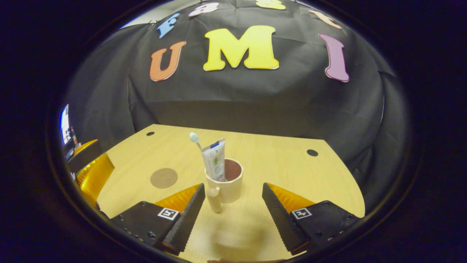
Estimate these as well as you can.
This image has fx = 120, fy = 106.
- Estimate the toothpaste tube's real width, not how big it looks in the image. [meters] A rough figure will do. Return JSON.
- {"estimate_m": 0.04}
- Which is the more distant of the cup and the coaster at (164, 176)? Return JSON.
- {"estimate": "coaster"}
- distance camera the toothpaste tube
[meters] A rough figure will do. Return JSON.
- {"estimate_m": 0.18}
